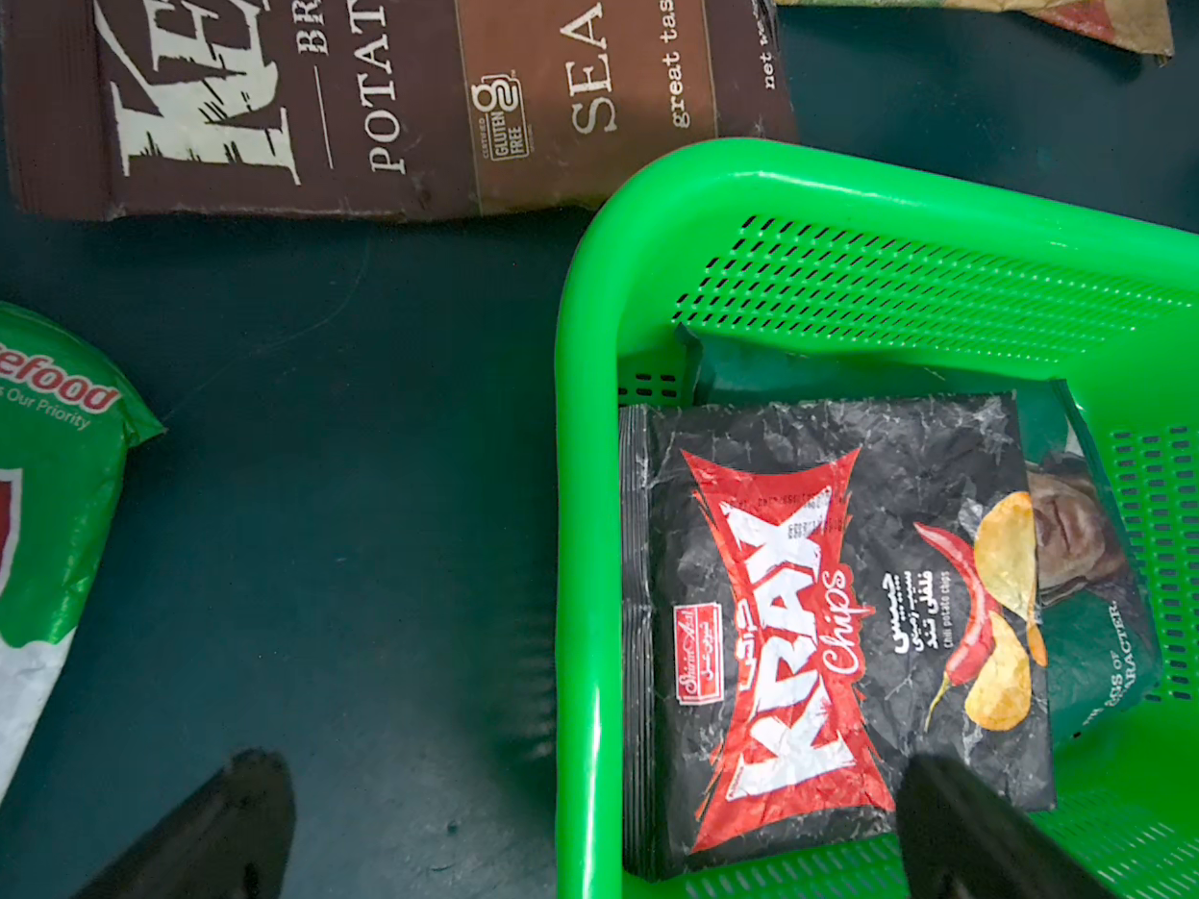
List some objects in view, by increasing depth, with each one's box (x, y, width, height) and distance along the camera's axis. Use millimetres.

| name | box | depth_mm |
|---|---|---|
| black chips bag | [621, 395, 433, 484] | 246 |
| green chips bag | [685, 334, 477, 411] | 294 |

